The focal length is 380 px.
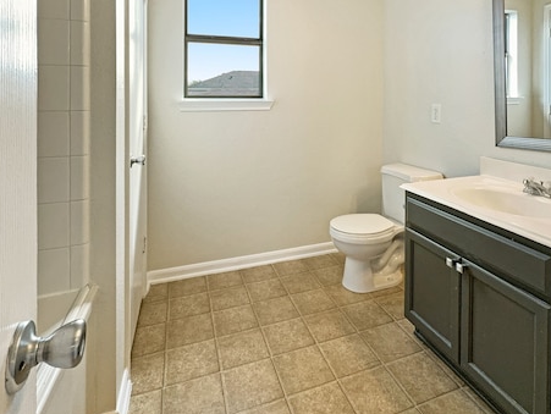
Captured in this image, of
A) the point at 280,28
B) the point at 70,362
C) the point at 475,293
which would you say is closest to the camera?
the point at 70,362

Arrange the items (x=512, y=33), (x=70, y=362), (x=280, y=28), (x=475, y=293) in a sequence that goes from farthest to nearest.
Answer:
(x=280, y=28) > (x=512, y=33) > (x=475, y=293) > (x=70, y=362)

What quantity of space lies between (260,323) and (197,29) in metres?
2.03

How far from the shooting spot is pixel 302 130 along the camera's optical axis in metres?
2.93

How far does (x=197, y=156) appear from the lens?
276 cm

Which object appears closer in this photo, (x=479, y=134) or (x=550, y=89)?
(x=550, y=89)

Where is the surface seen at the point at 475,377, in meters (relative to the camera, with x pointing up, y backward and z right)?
(-0.69, -1.52, 0.81)

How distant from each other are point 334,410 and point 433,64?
2.10 metres

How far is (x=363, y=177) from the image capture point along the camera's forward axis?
124 inches

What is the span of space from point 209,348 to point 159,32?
1969 mm

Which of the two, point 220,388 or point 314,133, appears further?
point 314,133

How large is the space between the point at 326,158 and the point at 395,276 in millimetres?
1056

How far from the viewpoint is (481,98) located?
202 centimetres

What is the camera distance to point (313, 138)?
297 centimetres

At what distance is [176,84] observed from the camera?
8.58 ft

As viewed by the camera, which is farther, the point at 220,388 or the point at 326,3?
the point at 326,3

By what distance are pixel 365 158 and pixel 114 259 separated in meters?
2.20

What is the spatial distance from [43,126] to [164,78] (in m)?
1.43

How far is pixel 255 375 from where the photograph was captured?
6.10 feet

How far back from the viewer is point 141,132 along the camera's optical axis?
2236 mm

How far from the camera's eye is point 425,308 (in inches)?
72.0

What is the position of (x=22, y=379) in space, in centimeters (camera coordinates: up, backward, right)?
(-21, -54, -31)

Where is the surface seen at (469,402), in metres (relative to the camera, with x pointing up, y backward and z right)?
(-0.81, -1.58, 0.82)
